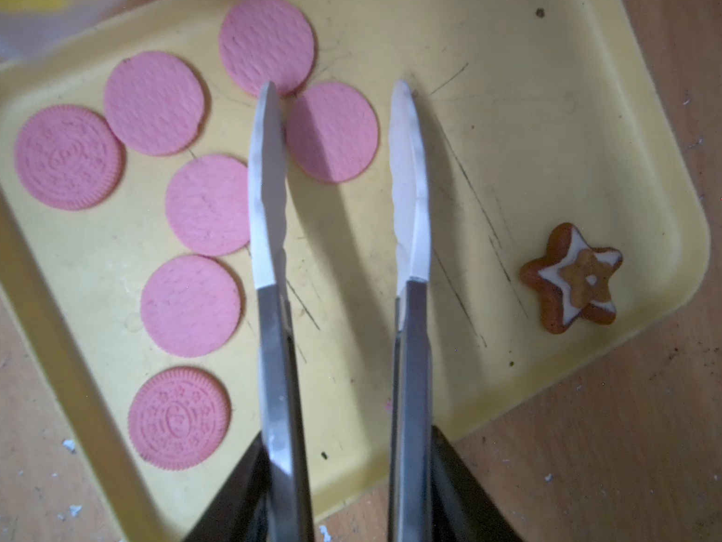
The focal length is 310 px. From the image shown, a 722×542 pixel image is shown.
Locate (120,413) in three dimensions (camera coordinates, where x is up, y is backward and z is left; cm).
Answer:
(-6.0, -13.6, 11.0)

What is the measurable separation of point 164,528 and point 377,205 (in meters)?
0.171

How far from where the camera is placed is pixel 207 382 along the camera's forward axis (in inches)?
5.48

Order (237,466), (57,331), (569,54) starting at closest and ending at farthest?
(237,466), (57,331), (569,54)

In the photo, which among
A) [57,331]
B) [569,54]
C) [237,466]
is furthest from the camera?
[569,54]

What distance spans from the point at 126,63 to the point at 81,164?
4.6 centimetres

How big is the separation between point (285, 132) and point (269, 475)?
12.8 cm

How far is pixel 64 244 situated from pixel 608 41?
0.281m

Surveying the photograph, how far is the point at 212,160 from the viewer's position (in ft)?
0.453

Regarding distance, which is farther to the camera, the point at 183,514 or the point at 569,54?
the point at 569,54

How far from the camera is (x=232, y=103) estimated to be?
5.53 inches

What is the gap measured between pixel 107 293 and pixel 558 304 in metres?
0.211

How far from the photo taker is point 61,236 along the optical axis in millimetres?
130

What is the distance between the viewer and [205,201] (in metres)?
0.138

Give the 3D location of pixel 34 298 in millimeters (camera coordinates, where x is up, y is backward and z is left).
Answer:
(-11, -126, 141)

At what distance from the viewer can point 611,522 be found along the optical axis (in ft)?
0.584

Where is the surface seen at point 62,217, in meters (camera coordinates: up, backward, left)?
(0.022, -0.130, 0.133)

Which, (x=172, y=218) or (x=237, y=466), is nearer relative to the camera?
(x=237, y=466)

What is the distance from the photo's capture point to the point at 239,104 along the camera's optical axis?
14.1 centimetres

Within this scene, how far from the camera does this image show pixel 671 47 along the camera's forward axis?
17.8 cm

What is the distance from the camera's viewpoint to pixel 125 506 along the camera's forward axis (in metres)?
0.131

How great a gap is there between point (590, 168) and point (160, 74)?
21.6 centimetres

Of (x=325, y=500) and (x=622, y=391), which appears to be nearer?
(x=325, y=500)
